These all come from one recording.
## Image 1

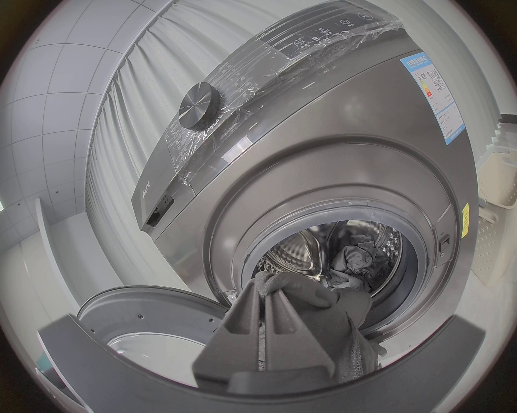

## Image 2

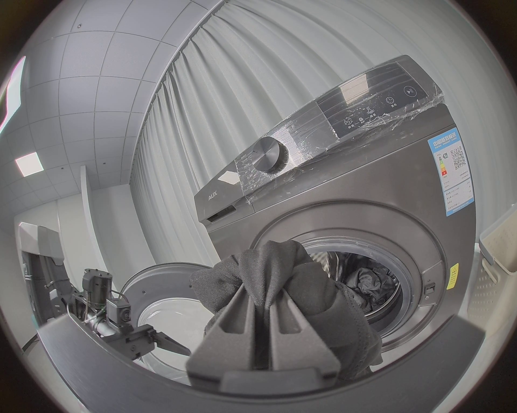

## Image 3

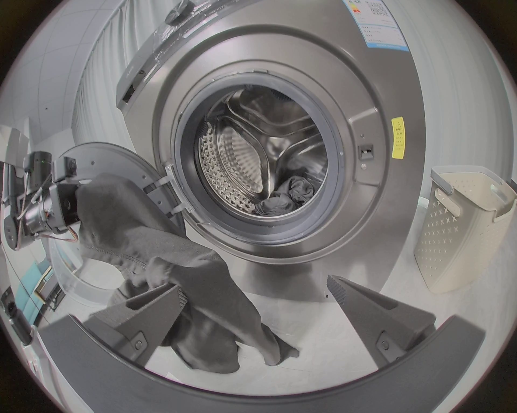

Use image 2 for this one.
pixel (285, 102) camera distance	67.4 centimetres
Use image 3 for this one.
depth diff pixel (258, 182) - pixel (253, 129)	12.2 centimetres
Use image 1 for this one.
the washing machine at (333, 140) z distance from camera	12.1 centimetres
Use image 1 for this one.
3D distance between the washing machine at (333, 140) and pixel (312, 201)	7.0 centimetres
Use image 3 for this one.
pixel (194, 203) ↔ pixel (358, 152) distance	34.4 centimetres
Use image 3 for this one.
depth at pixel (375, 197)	17.9 centimetres
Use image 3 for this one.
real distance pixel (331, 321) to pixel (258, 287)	26.8 centimetres
